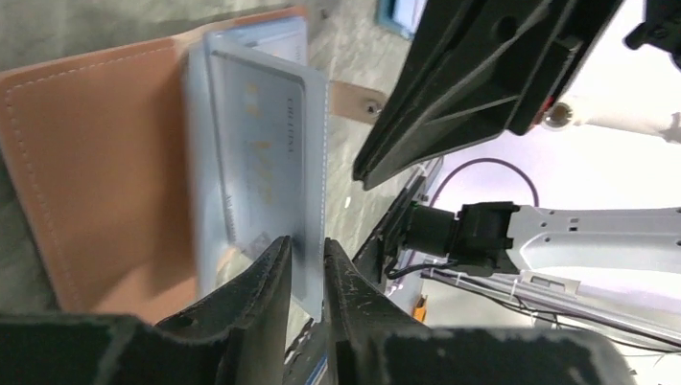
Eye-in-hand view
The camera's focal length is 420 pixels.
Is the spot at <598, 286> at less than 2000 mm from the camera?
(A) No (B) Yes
B
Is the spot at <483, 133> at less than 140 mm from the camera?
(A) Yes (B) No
B
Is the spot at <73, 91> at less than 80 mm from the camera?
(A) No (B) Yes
A
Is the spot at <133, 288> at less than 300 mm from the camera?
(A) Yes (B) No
A
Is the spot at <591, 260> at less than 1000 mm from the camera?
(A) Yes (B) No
A
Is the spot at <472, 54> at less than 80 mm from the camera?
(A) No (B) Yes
A
